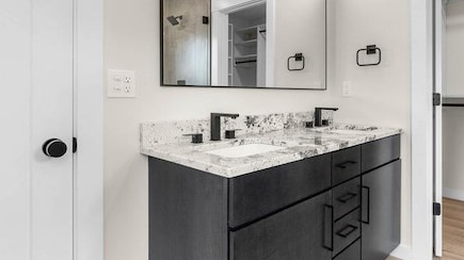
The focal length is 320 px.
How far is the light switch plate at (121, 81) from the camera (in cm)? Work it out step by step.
Edge pixels: (106, 82), (135, 82)
Actual size ≈ 12.5 cm
Apparent size = 135 − 106 = 29 px
Depth = focal length × actual size ÷ apparent size = 320 × 12.5 ÷ 29 = 137.9 cm
